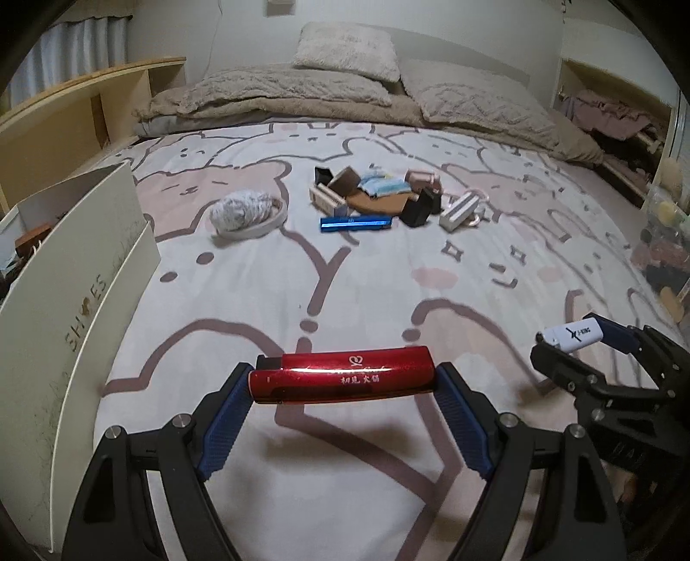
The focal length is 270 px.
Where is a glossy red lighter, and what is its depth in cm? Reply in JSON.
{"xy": [343, 374], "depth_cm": 10.5}
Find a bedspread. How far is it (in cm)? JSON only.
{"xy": [388, 276], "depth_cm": 23.6}
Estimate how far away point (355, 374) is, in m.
0.10
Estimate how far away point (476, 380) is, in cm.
16.6
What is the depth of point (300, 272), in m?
0.24
